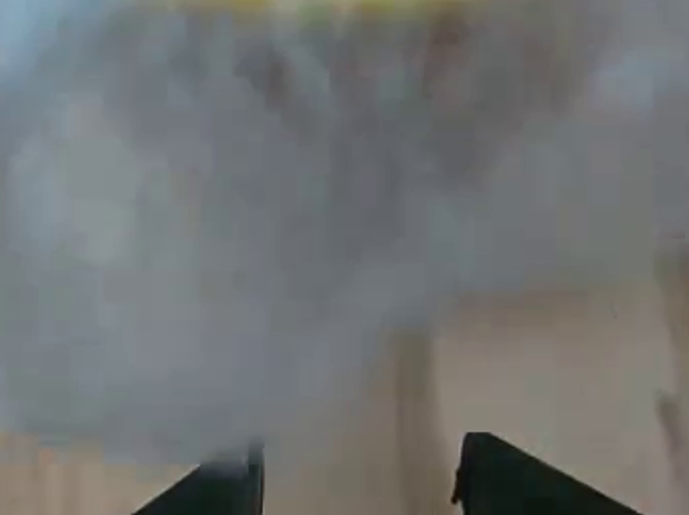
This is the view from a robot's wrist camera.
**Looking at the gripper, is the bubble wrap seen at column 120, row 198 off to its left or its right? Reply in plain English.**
With the gripper as reference, the bubble wrap seen at column 120, row 198 sits to the left.

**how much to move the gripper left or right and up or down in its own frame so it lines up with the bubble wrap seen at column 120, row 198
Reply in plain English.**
Aligning the claw with the bubble wrap seen at column 120, row 198 in the gripper's frame takes 5.1 cm left and 3.5 cm up.

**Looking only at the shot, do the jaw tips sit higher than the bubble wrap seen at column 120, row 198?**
No.

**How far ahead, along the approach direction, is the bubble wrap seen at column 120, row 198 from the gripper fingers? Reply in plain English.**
Along the gripper's pointing direction, the bubble wrap seen at column 120, row 198 lies ahead of the fingertips by 5.7 cm.

